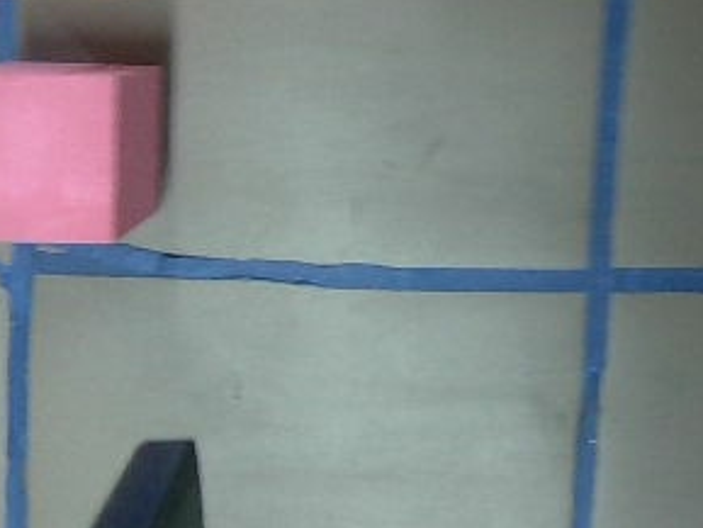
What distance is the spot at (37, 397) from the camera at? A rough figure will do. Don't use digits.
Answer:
forty-nine centimetres
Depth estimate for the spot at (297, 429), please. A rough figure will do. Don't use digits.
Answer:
forty-eight centimetres
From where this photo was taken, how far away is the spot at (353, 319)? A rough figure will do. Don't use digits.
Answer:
forty-seven centimetres
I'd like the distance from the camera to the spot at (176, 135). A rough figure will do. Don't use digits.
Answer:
forty-six centimetres
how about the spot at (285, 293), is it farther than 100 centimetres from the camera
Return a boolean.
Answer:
false
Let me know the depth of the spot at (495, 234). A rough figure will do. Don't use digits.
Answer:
forty-five centimetres
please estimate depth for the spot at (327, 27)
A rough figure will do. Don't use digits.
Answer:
forty-four centimetres
